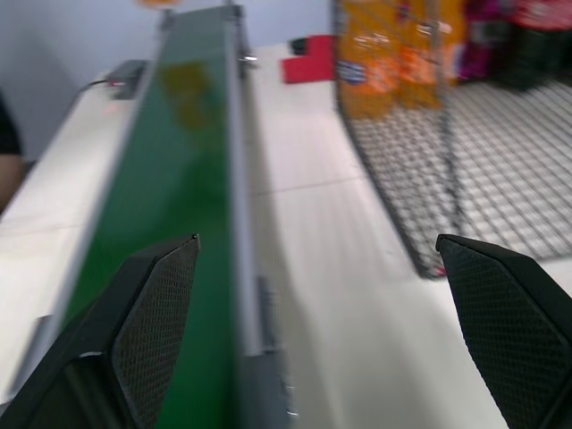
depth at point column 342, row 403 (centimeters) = 19
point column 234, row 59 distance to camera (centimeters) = 40
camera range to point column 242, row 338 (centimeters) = 14
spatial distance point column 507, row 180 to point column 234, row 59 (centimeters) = 30
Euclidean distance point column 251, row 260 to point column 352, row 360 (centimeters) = 9
